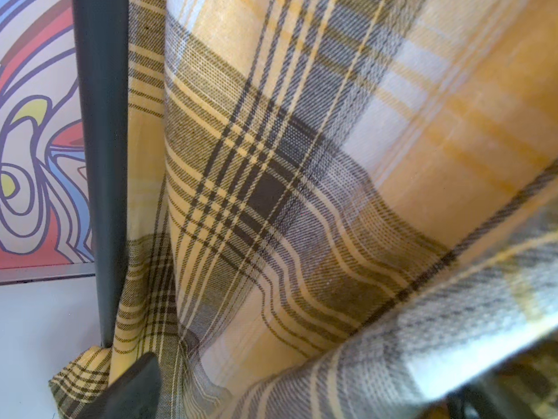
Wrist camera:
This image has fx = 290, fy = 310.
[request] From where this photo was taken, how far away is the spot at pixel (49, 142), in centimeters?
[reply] 36.6 cm from the camera.
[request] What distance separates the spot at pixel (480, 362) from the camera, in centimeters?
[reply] I'd say 6.6 cm.
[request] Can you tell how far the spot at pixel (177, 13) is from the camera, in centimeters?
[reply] Depth: 11.4 cm.
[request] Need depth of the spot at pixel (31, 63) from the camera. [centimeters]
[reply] I'd say 31.2 cm.
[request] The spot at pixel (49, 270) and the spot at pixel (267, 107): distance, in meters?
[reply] 0.489 m
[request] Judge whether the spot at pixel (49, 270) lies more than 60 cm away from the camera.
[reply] no
